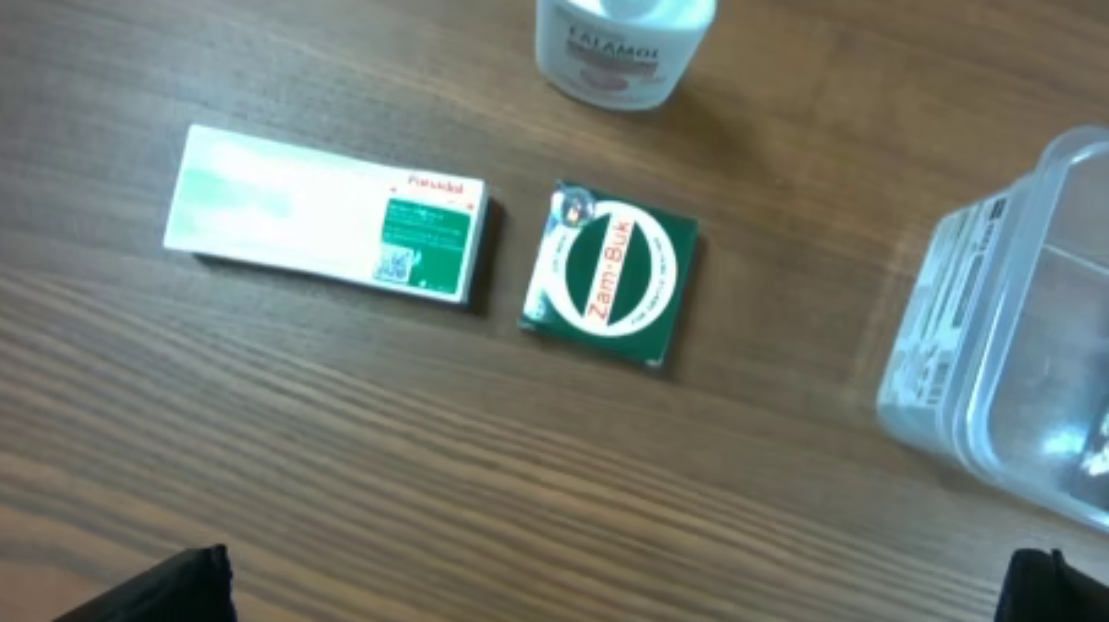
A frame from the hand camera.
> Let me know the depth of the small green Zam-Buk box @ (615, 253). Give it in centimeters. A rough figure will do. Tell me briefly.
Somewhere near 33 centimetres.
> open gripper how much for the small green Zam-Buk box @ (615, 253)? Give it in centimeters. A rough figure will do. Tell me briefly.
Roughly 6 centimetres.
